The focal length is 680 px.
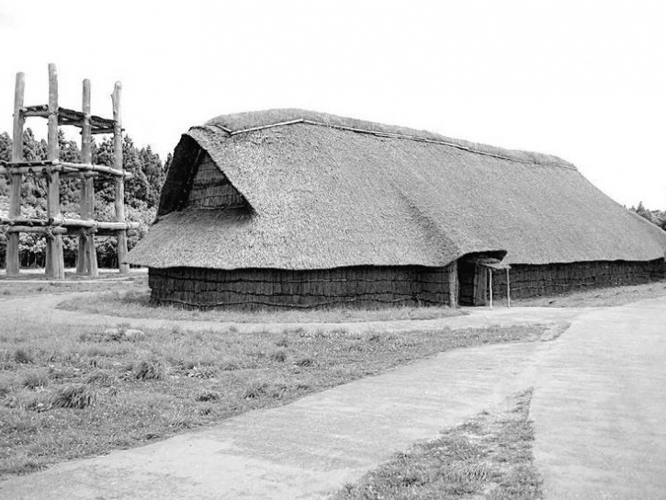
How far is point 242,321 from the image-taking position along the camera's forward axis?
21.6 metres

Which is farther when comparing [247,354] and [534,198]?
[534,198]

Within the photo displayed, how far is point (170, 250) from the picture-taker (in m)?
26.3

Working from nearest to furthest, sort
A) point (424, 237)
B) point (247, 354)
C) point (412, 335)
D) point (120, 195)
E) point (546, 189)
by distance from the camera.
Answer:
point (247, 354) < point (412, 335) < point (424, 237) < point (546, 189) < point (120, 195)

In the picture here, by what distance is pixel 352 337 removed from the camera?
55.6 feet

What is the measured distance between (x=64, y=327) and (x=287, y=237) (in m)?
8.65

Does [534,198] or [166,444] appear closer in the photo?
[166,444]

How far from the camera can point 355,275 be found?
2544 cm

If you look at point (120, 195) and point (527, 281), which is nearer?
point (527, 281)

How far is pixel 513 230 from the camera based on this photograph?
3258 centimetres

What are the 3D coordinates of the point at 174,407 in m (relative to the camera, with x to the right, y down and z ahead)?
(-2.22, 2.22, 9.54)

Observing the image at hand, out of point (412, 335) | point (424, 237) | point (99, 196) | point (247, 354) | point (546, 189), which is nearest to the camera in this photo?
point (247, 354)

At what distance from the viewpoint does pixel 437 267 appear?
26.4 meters

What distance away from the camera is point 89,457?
7.48 meters

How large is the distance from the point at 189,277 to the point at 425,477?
2086 centimetres

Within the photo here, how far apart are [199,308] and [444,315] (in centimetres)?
913

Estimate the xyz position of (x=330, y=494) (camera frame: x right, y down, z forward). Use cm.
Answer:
(-3, 222, 617)

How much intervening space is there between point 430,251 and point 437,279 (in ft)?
3.84

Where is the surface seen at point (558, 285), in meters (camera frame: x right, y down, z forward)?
(11.68, 1.83, 35.20)

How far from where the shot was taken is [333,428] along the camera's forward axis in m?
8.43

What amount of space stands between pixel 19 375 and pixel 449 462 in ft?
26.4

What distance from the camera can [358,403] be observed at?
9.85 meters

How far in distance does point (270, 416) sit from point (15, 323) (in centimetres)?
1279
